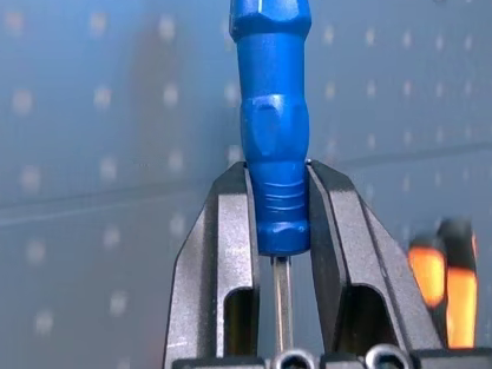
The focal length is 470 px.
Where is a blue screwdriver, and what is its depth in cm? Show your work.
Pixel: (271, 70)
Endpoints: (241, 130), (308, 130)
Size in the image = 308 - 241 = 67 px
Real size ~ 1.7 cm
Distance from the camera = focal length * real size / size in the image = 470 * 1.7 / 67 = 11.9 cm
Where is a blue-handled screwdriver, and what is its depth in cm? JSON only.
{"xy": [271, 105], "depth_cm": 11.5}
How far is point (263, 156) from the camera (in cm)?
11.7
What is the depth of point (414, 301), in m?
0.081
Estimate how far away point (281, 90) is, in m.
0.115
